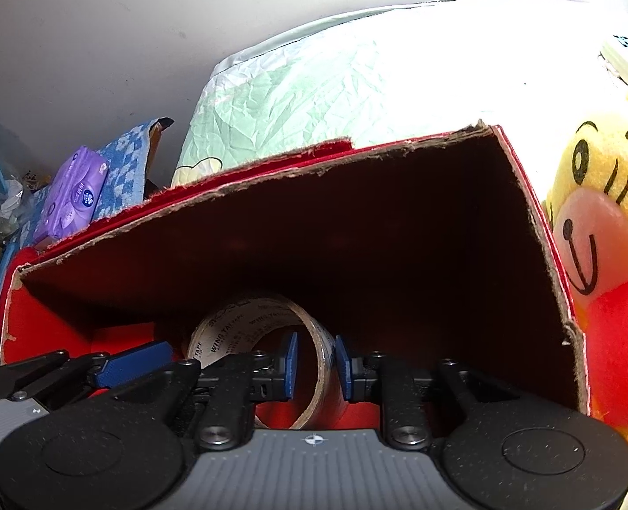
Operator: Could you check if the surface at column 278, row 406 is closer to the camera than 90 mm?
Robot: No
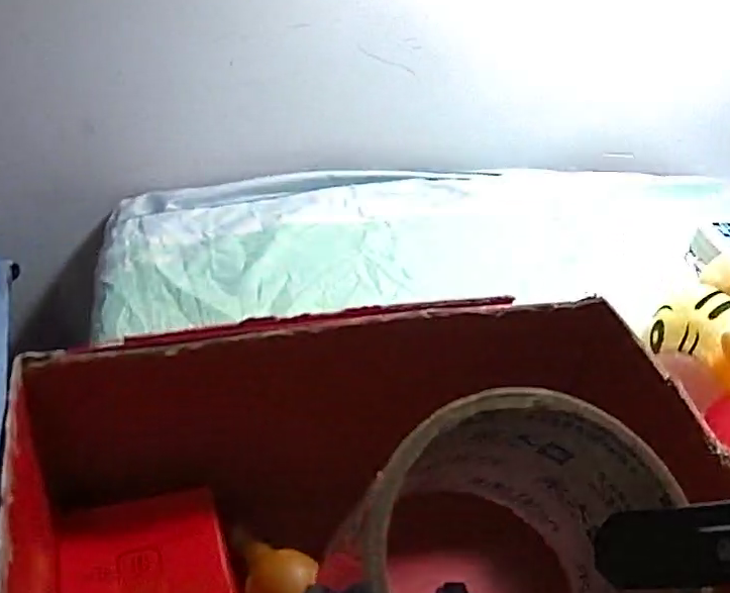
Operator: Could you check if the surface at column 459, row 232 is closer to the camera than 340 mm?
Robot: No
